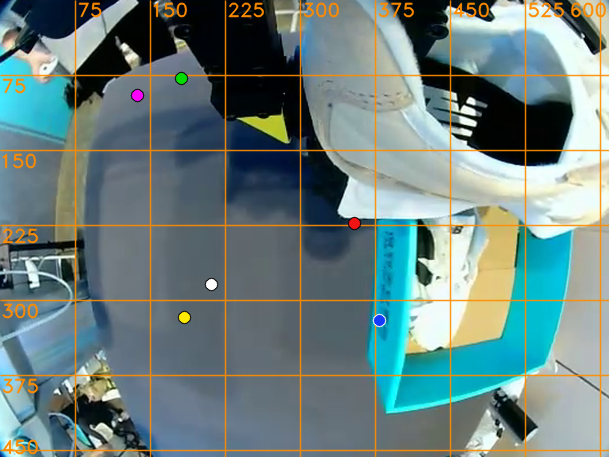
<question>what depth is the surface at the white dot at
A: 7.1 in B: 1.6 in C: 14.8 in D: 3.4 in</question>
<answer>C: 14.8 in</answer>
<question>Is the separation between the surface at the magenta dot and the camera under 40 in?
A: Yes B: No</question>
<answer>A: Yes</answer>
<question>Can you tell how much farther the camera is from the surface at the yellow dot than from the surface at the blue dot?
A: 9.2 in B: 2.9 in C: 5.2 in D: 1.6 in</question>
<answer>B: 2.9 in</answer>
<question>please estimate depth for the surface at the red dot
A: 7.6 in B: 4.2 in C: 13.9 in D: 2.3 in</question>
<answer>C: 13.9 in</answer>
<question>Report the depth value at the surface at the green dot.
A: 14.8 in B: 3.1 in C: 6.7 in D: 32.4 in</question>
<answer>A: 14.8 in</answer>
